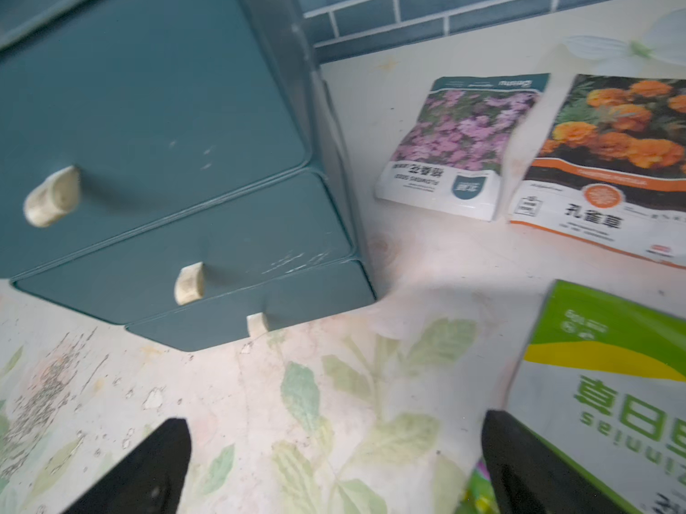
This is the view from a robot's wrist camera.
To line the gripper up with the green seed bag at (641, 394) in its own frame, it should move 18 cm right and 6 cm down.
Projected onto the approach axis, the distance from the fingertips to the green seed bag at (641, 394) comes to 6 cm.
